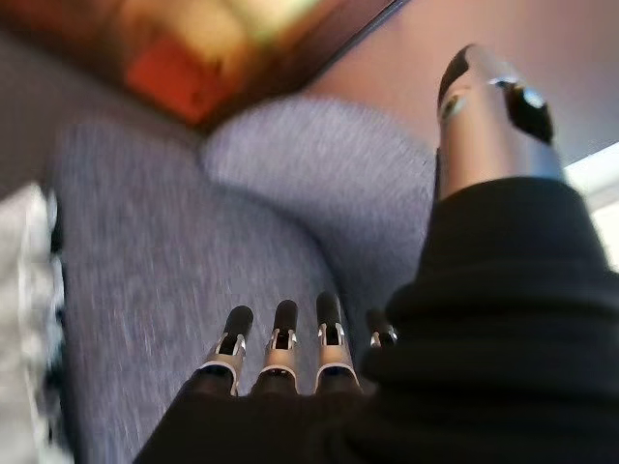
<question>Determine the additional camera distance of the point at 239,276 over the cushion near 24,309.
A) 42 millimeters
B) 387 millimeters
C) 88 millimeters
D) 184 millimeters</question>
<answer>D</answer>
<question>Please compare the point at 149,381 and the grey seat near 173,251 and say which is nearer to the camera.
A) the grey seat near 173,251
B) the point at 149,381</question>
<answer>B</answer>
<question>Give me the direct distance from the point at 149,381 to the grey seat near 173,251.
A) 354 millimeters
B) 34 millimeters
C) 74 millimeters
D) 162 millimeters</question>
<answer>D</answer>
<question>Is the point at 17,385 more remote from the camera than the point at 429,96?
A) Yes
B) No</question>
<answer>B</answer>
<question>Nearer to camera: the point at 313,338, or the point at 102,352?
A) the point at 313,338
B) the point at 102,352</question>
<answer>B</answer>
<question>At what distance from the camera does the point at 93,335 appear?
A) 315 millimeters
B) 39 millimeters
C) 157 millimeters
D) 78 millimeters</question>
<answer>A</answer>
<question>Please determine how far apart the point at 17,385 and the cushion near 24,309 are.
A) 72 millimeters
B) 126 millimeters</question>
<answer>A</answer>
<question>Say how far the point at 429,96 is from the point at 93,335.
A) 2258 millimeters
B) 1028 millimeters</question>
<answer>B</answer>
